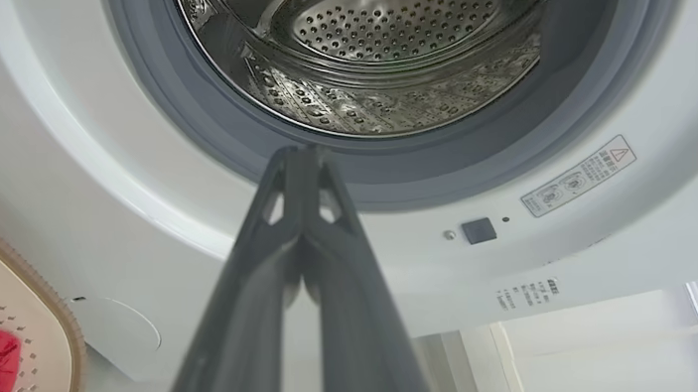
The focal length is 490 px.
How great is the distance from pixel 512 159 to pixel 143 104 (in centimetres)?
27.7

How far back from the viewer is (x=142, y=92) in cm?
35.1

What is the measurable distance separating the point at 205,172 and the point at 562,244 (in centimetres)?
28.7

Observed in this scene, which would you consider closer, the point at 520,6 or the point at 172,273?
the point at 172,273

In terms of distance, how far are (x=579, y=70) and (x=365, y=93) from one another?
455 mm

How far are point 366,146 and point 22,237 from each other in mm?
335

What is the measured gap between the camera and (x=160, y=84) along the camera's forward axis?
344 millimetres

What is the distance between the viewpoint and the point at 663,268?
393mm

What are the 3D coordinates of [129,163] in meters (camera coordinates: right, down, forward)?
(-0.183, -0.026, 0.395)

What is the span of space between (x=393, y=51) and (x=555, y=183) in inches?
17.25

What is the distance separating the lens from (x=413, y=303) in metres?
0.45

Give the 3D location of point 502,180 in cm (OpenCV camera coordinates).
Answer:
(11.3, -1.2, 37.4)

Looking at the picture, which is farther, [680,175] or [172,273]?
[172,273]

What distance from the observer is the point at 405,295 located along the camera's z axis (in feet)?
1.45

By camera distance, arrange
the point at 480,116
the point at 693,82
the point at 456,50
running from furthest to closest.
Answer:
the point at 456,50 > the point at 480,116 > the point at 693,82

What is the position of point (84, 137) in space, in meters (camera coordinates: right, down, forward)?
(-0.212, -0.046, 0.374)

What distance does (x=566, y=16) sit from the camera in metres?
0.34

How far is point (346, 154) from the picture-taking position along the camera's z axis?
0.42m

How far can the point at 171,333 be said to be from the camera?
1.730ft

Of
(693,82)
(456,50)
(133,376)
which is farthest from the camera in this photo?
(456,50)

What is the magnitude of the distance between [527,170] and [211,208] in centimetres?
25.6

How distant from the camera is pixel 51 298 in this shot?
0.41 meters

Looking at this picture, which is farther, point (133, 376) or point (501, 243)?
point (133, 376)
